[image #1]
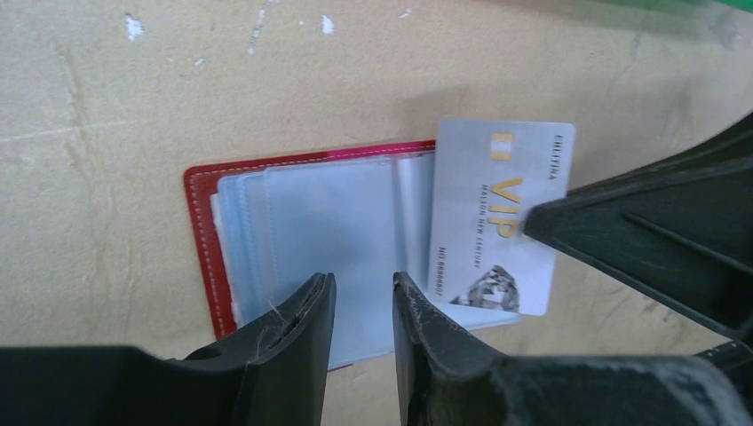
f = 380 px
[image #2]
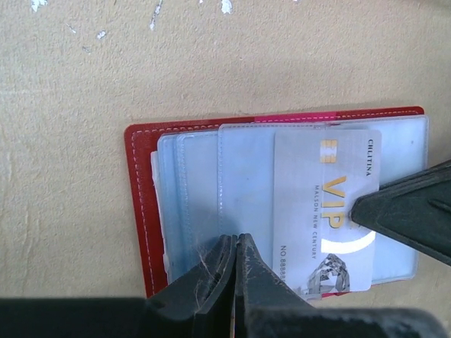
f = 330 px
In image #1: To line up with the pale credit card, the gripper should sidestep right.
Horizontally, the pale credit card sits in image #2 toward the right.
